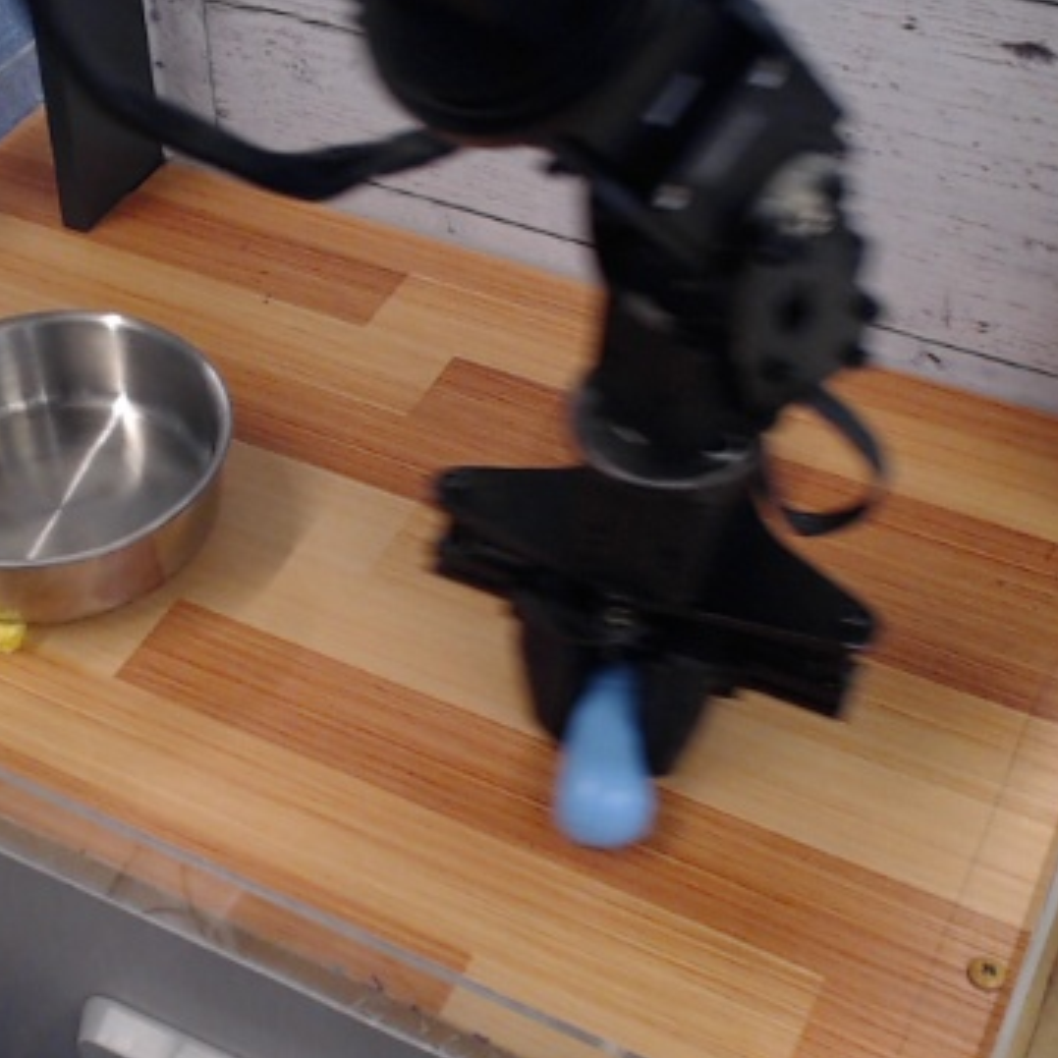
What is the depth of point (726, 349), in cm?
32.9
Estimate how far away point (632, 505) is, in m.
0.37
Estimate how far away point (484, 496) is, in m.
0.41
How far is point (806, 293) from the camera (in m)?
0.33
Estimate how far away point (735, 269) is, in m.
0.30
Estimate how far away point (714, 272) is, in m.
0.29
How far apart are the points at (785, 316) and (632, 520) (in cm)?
6.9
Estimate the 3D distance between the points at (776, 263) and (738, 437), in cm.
6.1
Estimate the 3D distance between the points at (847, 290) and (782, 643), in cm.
10.1
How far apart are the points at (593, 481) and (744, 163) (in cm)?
10.6
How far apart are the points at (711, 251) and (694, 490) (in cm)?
7.4
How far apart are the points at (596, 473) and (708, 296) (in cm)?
5.0
